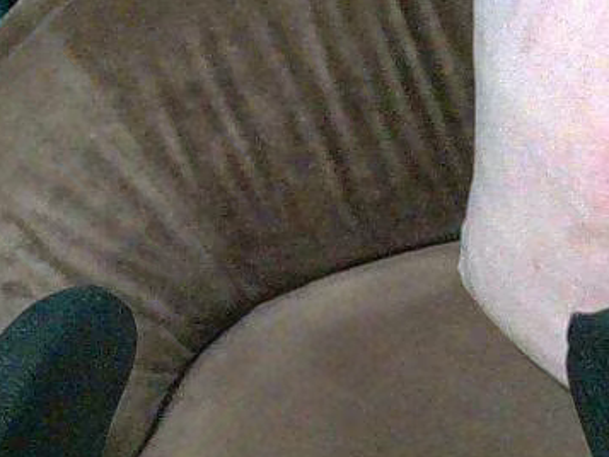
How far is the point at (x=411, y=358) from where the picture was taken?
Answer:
0.617 m
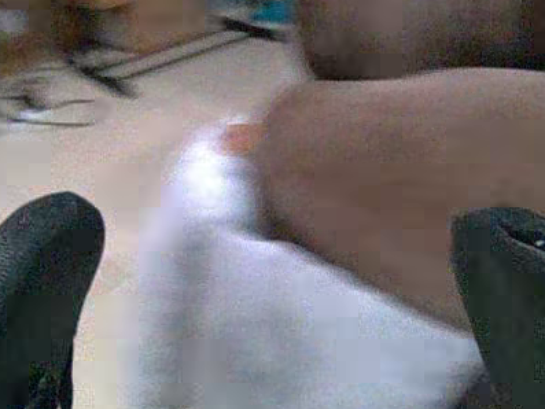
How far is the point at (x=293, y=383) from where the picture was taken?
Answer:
0.494 m
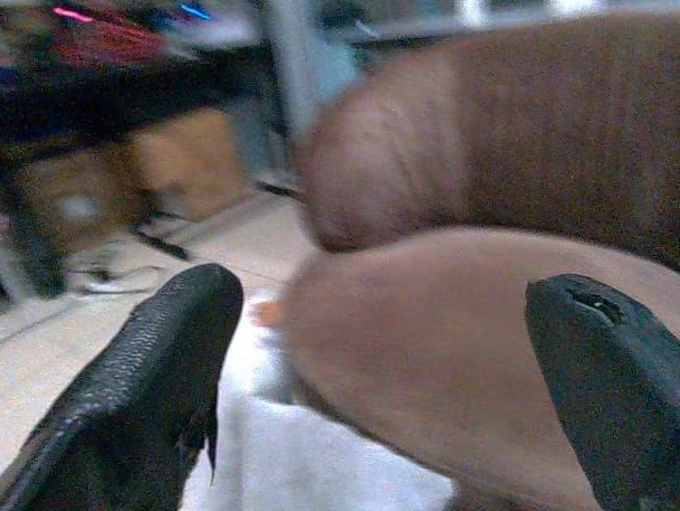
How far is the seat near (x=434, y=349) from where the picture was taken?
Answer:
0.571 m
